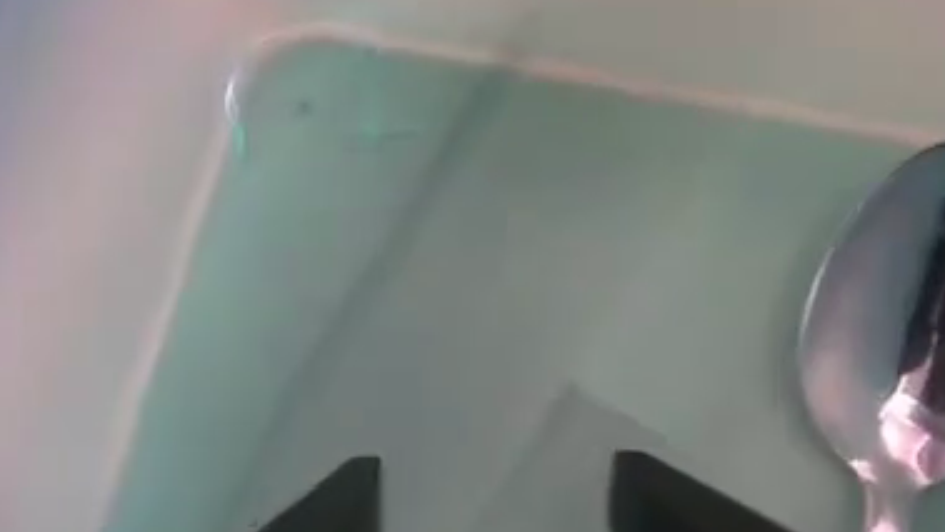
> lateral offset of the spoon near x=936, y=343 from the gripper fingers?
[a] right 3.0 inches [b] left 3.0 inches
a
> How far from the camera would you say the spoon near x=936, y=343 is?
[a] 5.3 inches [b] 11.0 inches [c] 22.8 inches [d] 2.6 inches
a
